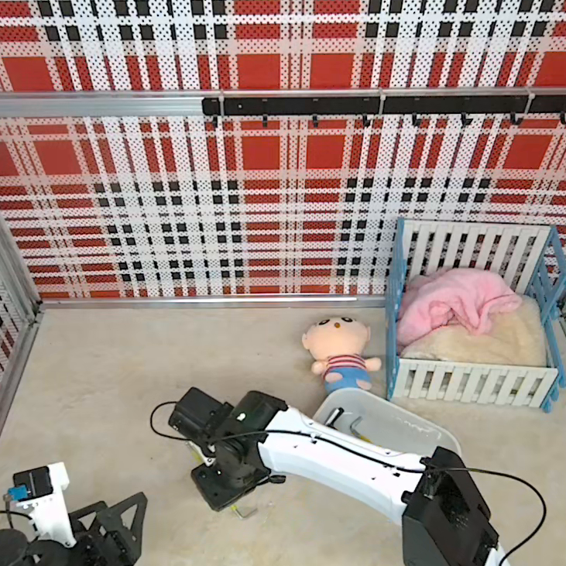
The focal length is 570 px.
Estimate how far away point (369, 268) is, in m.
1.252
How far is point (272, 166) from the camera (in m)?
1.039
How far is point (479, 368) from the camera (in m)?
1.004
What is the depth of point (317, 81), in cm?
91.0
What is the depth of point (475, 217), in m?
1.134
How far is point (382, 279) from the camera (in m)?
1.268
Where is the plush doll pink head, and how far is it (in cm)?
(336, 344), 106.8 cm
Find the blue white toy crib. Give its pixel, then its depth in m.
(474, 310), 1.015 m
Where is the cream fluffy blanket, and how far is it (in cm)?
(518, 338), 105.9 cm
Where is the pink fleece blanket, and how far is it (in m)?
(433, 296), 1.019 m
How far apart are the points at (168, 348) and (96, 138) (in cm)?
41.0
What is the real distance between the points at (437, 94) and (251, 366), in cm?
58.3
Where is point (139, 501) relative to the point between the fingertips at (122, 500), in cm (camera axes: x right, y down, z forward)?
2.8, -0.6, -2.8
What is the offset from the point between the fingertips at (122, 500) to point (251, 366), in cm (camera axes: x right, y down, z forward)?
14.1, -15.9, 42.4
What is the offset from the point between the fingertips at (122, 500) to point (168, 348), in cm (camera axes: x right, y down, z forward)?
-2.8, -19.4, 44.6
